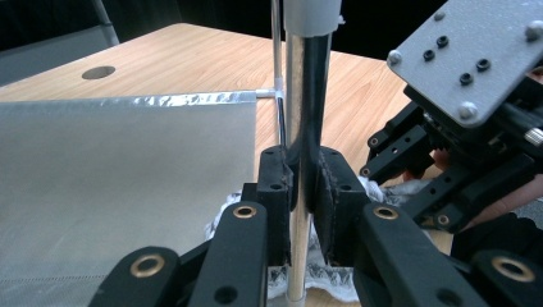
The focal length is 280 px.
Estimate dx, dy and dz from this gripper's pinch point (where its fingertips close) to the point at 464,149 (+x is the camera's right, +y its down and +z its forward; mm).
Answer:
(89, -9, 29)

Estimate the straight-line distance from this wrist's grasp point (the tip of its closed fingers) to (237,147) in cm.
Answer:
17.9

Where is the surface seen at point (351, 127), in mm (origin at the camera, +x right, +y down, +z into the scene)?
(89, -29, 305)

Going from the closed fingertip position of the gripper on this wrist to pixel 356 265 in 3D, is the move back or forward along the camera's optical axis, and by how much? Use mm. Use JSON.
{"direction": "back", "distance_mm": 35}

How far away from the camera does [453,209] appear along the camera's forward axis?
14.4 cm

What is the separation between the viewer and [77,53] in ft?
4.628

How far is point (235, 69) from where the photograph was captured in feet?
1.395

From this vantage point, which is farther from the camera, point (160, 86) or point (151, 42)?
point (151, 42)

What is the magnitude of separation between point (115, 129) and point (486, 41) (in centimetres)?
33.8

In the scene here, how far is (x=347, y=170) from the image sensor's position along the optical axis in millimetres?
88

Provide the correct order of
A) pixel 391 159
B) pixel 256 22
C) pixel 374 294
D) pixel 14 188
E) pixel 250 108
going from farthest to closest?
pixel 256 22, pixel 250 108, pixel 14 188, pixel 391 159, pixel 374 294

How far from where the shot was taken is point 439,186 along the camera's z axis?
0.499 feet

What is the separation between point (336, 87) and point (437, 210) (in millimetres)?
252

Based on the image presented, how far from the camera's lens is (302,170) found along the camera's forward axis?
89 mm

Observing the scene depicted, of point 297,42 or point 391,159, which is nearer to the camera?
point 297,42

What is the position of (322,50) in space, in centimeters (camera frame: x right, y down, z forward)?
(1.3, -2.6, 6.9)

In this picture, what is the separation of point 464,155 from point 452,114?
55 millimetres

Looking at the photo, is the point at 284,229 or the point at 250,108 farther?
the point at 250,108

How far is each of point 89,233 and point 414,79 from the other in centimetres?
24.3

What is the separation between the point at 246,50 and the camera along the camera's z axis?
0.482m

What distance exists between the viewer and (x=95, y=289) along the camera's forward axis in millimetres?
181

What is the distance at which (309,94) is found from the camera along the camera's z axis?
0.248 feet

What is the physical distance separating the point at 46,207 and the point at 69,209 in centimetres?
2.1

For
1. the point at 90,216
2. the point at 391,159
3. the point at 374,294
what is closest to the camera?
the point at 374,294

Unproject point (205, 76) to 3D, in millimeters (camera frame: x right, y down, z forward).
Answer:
(-96, -115, 412)

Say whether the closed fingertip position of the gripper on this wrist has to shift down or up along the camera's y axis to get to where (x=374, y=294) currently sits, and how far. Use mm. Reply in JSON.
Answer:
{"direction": "down", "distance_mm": 28}

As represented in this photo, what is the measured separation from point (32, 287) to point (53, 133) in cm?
19.8
